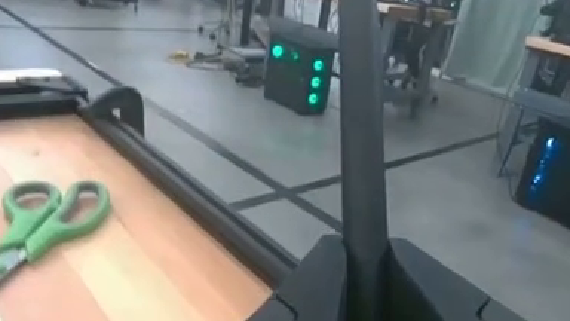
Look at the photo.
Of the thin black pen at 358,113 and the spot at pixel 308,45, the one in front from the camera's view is the thin black pen at 358,113.
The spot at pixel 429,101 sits 4.05 metres from the camera.
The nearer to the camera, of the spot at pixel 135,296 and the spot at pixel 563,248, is the spot at pixel 135,296.
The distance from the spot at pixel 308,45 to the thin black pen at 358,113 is 3.22 metres.
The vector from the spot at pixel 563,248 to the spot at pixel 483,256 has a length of 0.46 metres.
